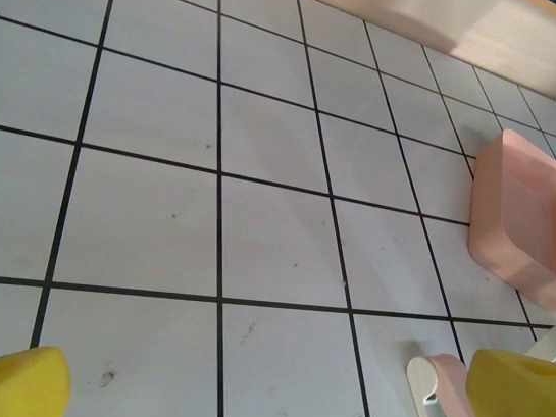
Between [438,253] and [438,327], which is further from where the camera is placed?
[438,253]

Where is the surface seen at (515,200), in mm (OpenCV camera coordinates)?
(274, -9, 473)

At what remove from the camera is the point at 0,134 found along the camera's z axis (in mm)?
246

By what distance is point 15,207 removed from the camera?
227 millimetres

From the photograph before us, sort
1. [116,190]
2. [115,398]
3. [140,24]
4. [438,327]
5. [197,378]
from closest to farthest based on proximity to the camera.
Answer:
[115,398] → [197,378] → [116,190] → [438,327] → [140,24]

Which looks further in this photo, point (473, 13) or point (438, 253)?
point (473, 13)

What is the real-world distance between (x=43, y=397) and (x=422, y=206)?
1.209 ft

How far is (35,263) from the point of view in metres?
0.217

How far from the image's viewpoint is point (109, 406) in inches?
7.80

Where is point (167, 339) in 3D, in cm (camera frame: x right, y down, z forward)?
(-6.4, 7.5, 22.8)

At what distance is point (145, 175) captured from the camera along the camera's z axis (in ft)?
0.908

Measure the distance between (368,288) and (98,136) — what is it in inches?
8.96

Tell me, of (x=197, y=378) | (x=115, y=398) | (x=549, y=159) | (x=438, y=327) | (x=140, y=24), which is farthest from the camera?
(x=549, y=159)

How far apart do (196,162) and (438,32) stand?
447mm

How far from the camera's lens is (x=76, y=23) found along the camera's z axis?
0.320 metres

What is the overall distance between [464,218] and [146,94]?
0.324 meters

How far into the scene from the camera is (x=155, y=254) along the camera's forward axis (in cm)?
25.1

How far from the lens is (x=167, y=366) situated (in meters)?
0.220

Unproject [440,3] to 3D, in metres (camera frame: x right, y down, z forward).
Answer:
(0.211, -0.267, 0.539)

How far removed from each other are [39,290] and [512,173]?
50.3 centimetres

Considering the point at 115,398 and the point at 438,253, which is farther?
the point at 438,253

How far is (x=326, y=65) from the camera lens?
0.447m

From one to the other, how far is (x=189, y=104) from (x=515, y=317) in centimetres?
34.6
